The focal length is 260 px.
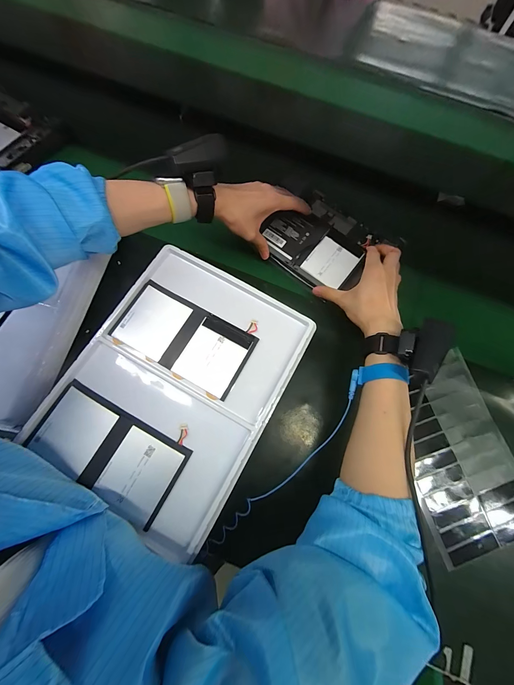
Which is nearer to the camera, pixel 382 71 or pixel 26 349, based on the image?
pixel 26 349

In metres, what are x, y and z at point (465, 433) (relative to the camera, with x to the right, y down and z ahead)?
(0.304, 0.133, 0.380)

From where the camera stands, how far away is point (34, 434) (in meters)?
0.30

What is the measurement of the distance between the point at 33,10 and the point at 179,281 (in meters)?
0.94

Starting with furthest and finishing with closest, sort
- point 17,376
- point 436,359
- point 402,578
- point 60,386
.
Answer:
point 17,376
point 60,386
point 436,359
point 402,578

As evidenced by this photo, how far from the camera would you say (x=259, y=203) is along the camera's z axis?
14.97 inches

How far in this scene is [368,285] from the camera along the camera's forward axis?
363 mm

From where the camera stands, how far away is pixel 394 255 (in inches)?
15.23

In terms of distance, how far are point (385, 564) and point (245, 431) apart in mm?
171

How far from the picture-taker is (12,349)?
0.36m

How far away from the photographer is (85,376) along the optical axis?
0.33 metres

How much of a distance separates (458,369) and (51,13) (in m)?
1.23

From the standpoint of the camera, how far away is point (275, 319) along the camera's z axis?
0.35 meters

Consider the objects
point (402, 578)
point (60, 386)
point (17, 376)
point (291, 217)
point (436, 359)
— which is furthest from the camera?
point (291, 217)

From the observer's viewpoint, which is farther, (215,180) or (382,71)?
(382,71)

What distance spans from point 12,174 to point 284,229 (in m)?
0.35

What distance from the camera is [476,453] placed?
375 mm

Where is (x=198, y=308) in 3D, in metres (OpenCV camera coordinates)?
(-0.079, -0.046, 0.352)

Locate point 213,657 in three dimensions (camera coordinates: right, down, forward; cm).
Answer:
(-2.7, 19.6, 16.2)

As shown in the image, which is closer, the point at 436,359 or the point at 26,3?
the point at 436,359

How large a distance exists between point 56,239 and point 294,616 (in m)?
0.39

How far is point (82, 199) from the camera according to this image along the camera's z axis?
0.27 metres

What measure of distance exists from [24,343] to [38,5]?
92.7cm
